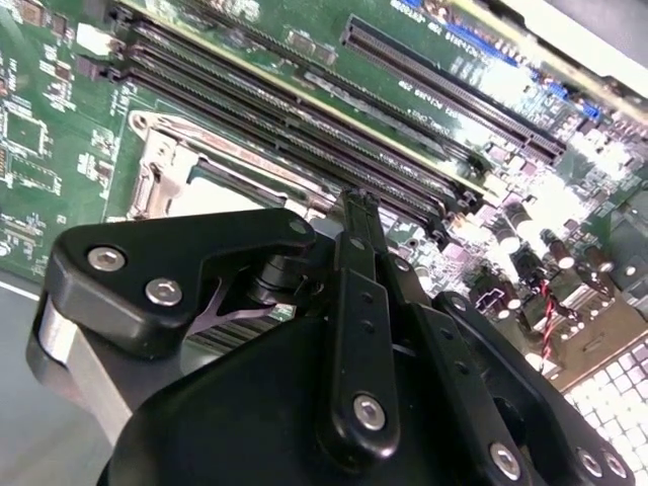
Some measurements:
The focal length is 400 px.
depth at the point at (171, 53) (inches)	5.6
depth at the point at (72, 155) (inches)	6.8
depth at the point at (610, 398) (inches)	6.2
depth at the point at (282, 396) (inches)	2.6
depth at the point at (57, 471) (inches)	6.5
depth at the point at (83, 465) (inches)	6.7
